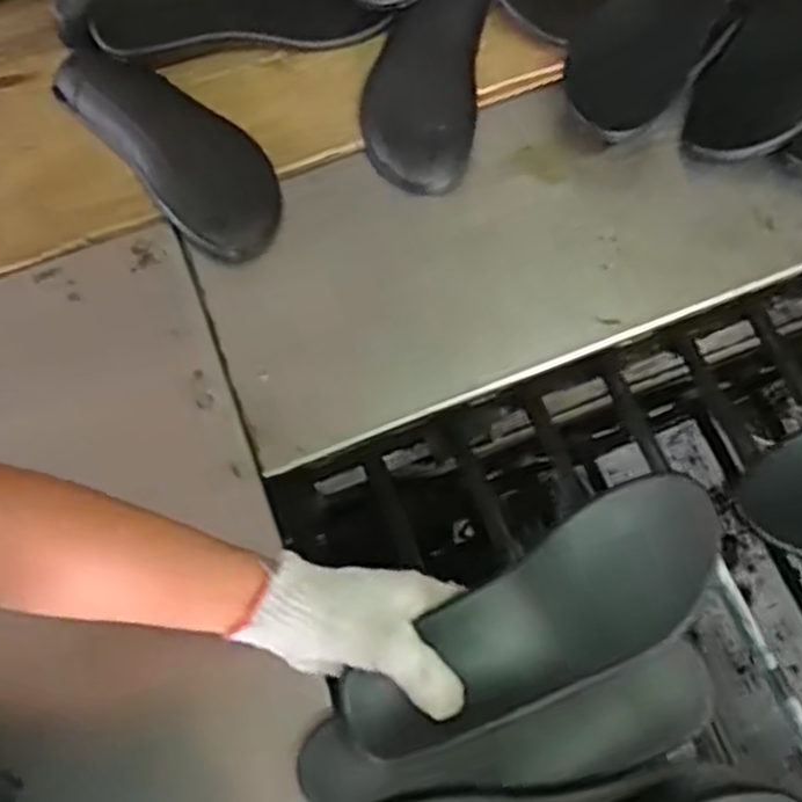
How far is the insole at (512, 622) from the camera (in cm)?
52.1
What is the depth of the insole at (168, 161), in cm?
72.6
